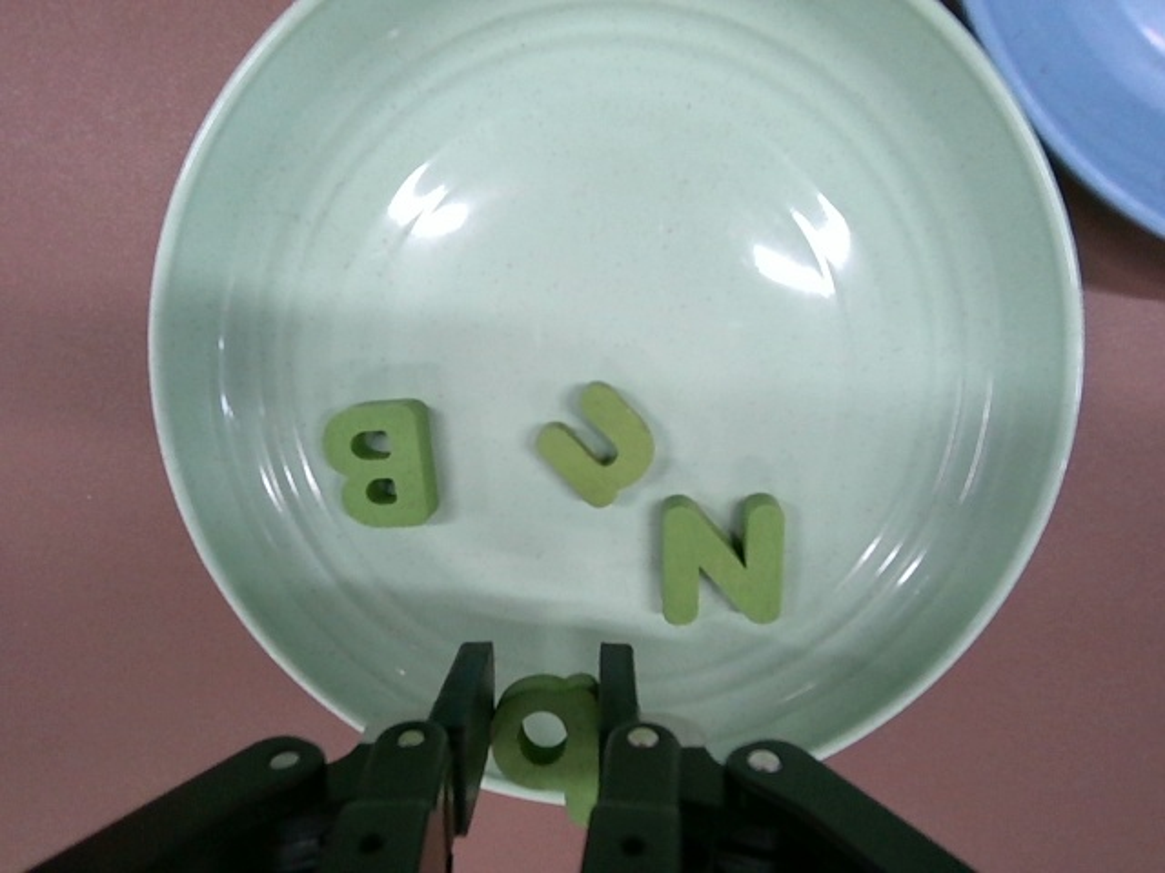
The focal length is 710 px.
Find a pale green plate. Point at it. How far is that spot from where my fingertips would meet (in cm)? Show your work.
Where the fingertips would meet: pixel (544, 710), depth ≈ 16.4 cm
Pale green plate: pixel (770, 217), depth ≈ 16.1 cm
Forward = object depth − fingertip depth = 16.1 − 16.4 = -0.3 cm
Right of the fingertips ≈ 5.2 cm
Down from the fingertips ≈ -11.4 cm
Distance = √(forward² + right² + down²) = √((-0.3)² + 5.2² + (-11.4)²) = 12.5 cm
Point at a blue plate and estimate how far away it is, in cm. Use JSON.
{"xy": [1082, 62], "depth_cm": 14.8}
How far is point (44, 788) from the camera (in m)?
0.21
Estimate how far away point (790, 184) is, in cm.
15.9
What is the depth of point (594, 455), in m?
0.17
